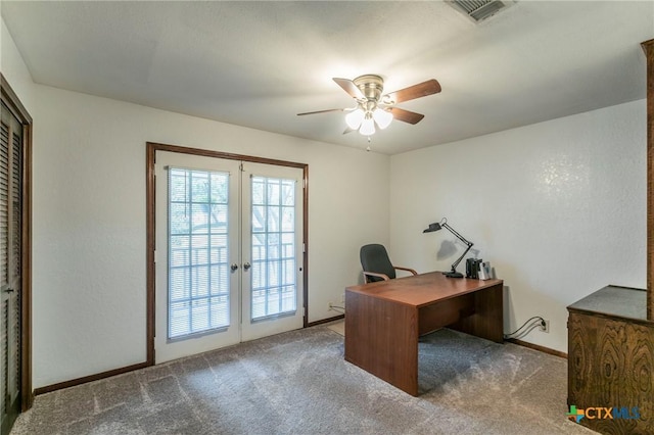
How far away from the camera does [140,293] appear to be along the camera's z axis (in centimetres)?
279

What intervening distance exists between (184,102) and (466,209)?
130 inches

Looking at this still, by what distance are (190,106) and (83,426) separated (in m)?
2.51

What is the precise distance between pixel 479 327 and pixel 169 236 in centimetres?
347

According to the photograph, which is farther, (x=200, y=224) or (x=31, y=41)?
(x=200, y=224)

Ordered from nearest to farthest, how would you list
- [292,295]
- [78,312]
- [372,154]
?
[78,312], [292,295], [372,154]

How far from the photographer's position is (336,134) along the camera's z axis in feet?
12.1

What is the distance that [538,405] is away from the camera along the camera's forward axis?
2.23 metres

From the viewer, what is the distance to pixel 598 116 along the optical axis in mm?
2857

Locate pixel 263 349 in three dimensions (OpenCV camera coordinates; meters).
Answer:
(-0.66, 1.36, 3.20)

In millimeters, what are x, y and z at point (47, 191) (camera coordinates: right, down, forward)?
(-2146, -200, 2385)

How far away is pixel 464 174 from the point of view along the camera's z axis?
12.7 feet

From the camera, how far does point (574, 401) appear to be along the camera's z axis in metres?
2.09

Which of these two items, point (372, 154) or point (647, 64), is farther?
point (372, 154)

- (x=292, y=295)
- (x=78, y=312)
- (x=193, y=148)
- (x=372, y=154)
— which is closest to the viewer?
(x=78, y=312)

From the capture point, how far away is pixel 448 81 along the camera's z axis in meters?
2.29

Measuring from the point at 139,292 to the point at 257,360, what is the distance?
1.24m

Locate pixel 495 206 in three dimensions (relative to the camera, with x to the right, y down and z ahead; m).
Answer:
(1.94, -0.12, 3.59)

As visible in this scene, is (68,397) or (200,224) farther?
(200,224)

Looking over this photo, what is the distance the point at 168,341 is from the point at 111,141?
1872 millimetres

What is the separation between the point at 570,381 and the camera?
2127 mm

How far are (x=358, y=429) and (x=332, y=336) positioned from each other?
1.59m

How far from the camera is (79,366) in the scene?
2.51 meters
